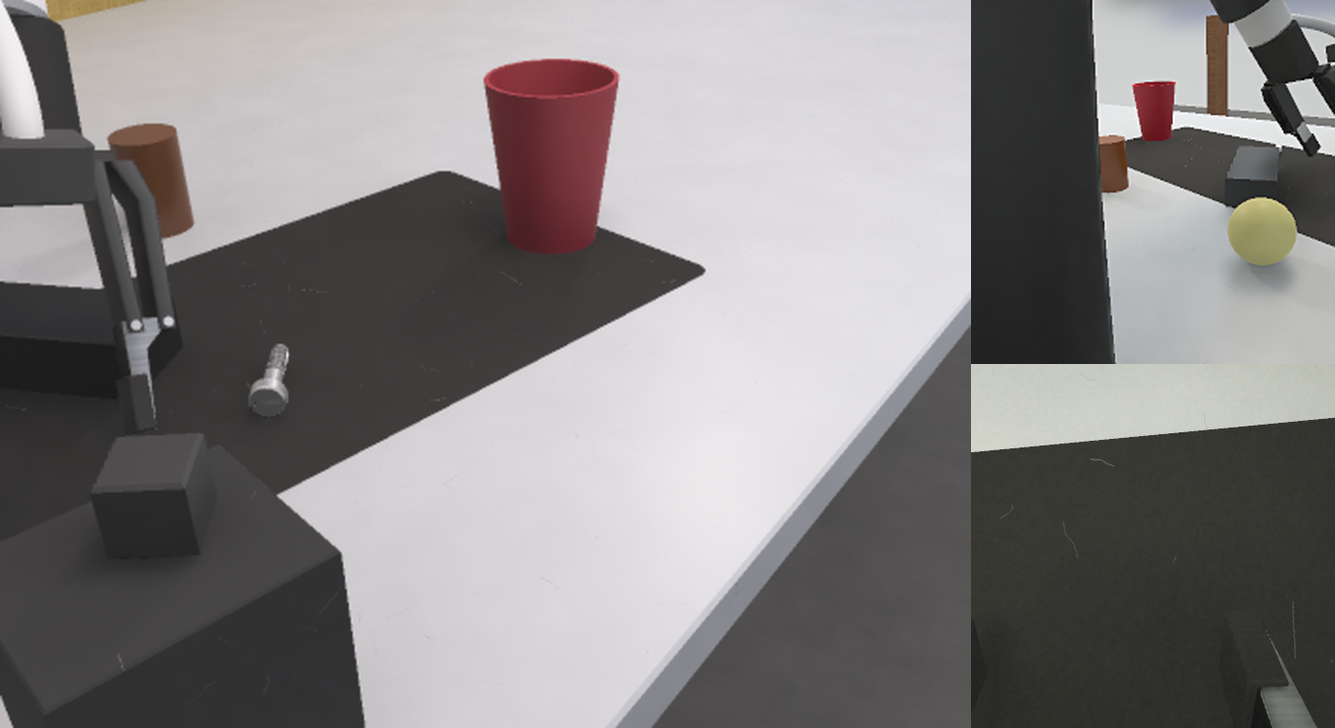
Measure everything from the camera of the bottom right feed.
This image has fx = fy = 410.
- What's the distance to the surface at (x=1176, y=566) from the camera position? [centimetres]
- The surface at (x=1176, y=566) sits 15.1 centimetres from the camera.
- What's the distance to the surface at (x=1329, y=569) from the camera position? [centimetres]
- The surface at (x=1329, y=569) sits 16.6 centimetres from the camera.
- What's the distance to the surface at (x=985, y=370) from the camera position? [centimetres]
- The surface at (x=985, y=370) sits 14.0 centimetres from the camera.
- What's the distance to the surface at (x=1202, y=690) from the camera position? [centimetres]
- The surface at (x=1202, y=690) sits 15.0 centimetres from the camera.
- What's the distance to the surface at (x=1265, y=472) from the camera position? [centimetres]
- The surface at (x=1265, y=472) sits 16.3 centimetres from the camera.
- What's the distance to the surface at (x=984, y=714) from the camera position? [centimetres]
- The surface at (x=984, y=714) sits 13.2 centimetres from the camera.
